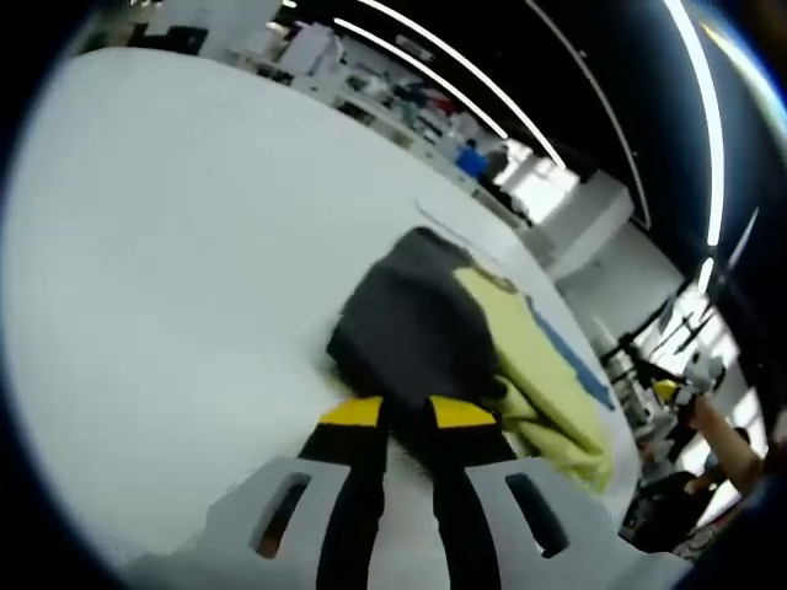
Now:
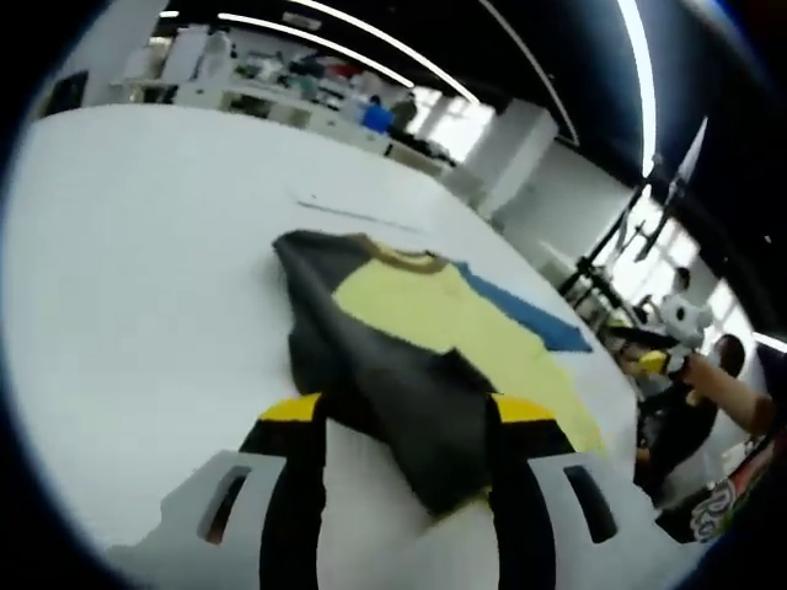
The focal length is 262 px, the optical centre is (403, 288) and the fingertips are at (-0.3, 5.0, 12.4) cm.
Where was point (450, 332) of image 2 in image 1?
[511, 343]
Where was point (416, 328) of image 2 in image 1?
[492, 328]
